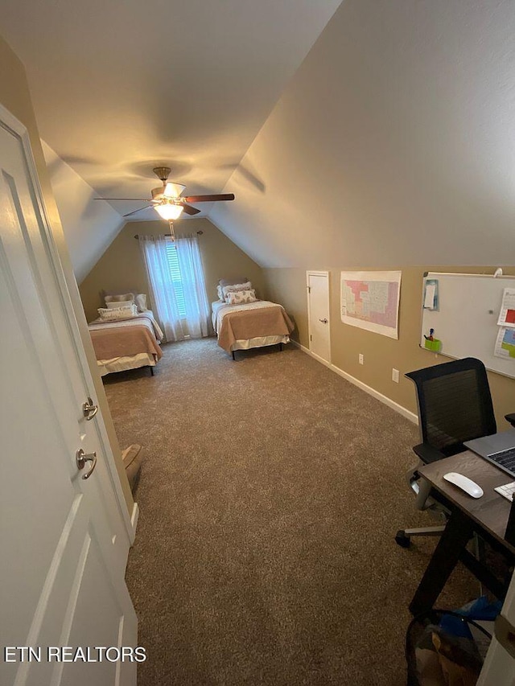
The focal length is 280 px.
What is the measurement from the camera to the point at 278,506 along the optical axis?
1772mm

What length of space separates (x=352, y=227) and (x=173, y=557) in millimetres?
2620

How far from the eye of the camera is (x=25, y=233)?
2.80ft

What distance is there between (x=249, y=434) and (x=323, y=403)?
90 cm

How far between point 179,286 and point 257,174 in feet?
11.0

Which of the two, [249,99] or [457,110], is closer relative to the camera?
[457,110]

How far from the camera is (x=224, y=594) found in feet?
4.33

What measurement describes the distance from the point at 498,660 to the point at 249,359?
12.8 ft

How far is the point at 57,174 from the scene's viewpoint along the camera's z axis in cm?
229

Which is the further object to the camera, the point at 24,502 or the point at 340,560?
the point at 340,560

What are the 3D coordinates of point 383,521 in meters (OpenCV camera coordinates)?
(0.72, 1.03, 1.60)

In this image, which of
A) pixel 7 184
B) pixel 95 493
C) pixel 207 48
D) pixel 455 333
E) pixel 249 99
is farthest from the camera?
pixel 455 333

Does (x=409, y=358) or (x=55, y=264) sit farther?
(x=409, y=358)

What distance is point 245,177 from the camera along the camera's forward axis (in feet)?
9.57

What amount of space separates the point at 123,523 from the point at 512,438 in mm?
1909

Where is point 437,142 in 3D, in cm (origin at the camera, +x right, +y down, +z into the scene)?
(85, -94, 131)

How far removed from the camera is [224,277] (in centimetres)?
586

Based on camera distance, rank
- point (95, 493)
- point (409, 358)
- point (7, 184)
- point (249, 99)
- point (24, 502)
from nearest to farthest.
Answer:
point (24, 502)
point (7, 184)
point (95, 493)
point (249, 99)
point (409, 358)

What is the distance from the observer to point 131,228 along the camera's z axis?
17.1 ft

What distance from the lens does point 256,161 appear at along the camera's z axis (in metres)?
2.51

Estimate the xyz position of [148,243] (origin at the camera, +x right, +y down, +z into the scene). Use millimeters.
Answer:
(-2054, -1880, 5254)

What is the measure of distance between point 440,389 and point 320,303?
8.22 ft

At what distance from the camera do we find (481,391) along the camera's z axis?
140 cm
